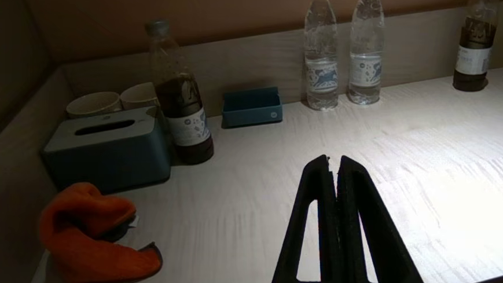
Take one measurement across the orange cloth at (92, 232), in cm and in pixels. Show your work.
True size ≈ 12.6 cm
Edge pixels: (67, 188), (119, 280)
Size in pixels = sqrt((119 - 67)^2 + (280 - 188)^2) = 106 px
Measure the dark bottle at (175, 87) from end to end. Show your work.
True size ≈ 22.9 cm
Edge pixels: (155, 20), (199, 162)
Size in pixels = sqrt((199 - 155)^2 + (162 - 20)^2) = 149 px
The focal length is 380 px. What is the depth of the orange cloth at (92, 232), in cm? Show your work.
Depth = focal length * true size / size in pixels = 380 * 12.6 / 106 = 45.2 cm
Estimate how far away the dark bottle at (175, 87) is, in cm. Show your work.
Depth = focal length * true size / size in pixels = 380 * 22.9 / 149 = 58.4 cm
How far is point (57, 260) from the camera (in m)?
0.426
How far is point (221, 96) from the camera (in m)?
0.766
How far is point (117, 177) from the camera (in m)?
0.579
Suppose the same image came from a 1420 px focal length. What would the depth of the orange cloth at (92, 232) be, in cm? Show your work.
Depth = focal length * true size / size in pixels = 1420 * 12.6 / 106 = 168.8 cm
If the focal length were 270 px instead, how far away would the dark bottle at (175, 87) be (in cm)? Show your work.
Depth = focal length * true size / size in pixels = 270 * 22.9 / 149 = 41.5 cm
